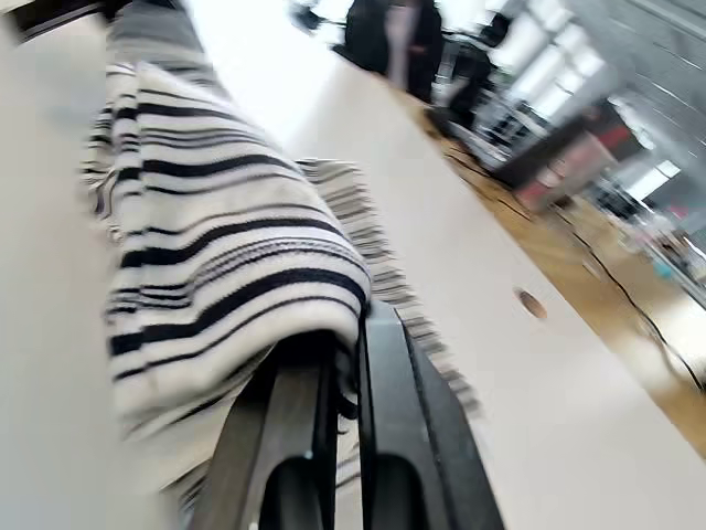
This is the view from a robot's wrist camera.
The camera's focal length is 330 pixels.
### Is distance camera to the spot at pixel (274, 296) smaller than 0.19 m?
yes

### Quick one: depth of the spot at pixel (600, 163), in m?
roughly 0.689 m

### What is the distance between the camera and the spot at pixel (205, 224), in m?
roughly 0.096 m

